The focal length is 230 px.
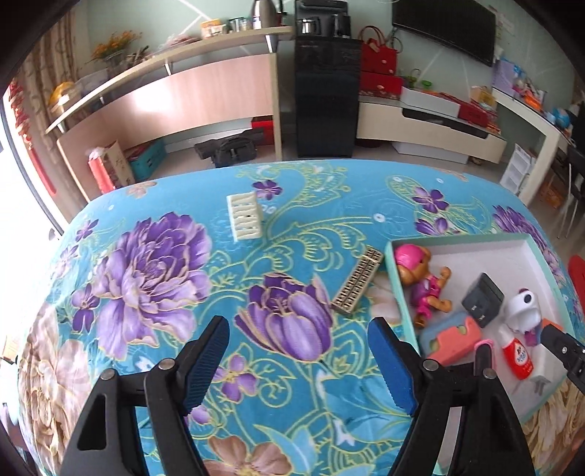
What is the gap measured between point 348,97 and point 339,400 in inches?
48.19

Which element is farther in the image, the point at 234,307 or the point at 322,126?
the point at 322,126

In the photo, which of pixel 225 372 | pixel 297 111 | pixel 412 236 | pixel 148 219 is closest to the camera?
pixel 225 372

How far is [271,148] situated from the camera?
4.151 ft

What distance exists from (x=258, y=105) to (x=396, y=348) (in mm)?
1383

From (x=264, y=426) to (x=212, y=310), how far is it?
4.71 inches

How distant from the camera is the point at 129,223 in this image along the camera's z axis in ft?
0.943

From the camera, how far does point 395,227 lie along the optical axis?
26.3cm

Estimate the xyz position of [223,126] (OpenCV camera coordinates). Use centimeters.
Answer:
(-50.5, -90.8, 130.4)

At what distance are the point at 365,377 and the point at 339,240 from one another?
15.0 cm

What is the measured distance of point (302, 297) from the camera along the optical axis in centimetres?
21.7

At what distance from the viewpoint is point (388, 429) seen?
133 millimetres

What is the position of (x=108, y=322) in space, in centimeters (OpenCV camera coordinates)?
(-22.4, 7.6, 18.9)

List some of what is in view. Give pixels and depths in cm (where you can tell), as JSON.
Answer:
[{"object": "pink band", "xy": [492, 355]}, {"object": "coral toy", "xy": [453, 339], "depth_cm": 15.5}, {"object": "tray", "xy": [400, 293], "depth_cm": 18.1}]

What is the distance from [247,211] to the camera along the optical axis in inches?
8.94

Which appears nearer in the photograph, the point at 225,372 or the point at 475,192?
the point at 225,372

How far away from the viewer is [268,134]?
1.217 m

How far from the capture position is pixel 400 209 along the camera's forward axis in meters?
0.281
